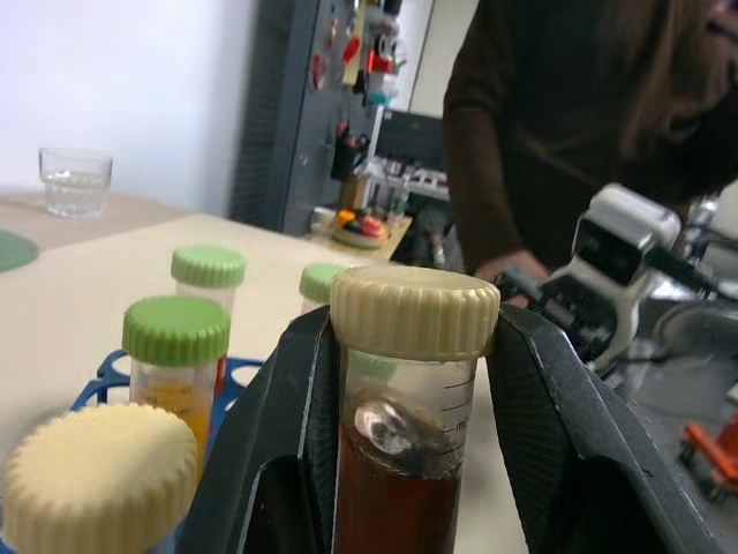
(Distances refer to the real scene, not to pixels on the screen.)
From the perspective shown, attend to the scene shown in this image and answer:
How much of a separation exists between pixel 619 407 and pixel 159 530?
8.9 cm

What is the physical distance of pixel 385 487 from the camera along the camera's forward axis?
83 millimetres

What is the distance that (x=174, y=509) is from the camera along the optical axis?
0.309 feet

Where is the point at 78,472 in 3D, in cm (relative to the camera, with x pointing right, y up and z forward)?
(-5.8, -3.8, 8.9)

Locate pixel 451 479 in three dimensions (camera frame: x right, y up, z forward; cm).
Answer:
(1.6, -3.9, 8.7)

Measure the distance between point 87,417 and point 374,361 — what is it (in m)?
0.07

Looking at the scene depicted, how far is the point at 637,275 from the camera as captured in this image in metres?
0.25

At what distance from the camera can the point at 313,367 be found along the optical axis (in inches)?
2.77

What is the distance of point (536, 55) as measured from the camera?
0.70m

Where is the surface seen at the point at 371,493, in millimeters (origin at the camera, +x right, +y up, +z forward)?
(0, -40, 84)

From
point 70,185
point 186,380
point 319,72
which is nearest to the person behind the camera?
point 186,380

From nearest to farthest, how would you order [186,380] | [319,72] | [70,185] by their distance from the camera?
[186,380] < [70,185] < [319,72]

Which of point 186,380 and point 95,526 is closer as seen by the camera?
point 95,526

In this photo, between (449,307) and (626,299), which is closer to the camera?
(449,307)

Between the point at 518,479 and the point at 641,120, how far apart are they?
2.548ft

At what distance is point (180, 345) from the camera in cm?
15.2

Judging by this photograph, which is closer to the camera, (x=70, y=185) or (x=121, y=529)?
(x=121, y=529)

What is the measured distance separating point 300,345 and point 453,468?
39 millimetres

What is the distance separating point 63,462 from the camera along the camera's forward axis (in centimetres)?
9.1

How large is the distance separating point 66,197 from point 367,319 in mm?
663

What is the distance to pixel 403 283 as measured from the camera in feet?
0.26

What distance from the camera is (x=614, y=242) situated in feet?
0.83

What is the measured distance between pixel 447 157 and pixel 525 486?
0.71 m
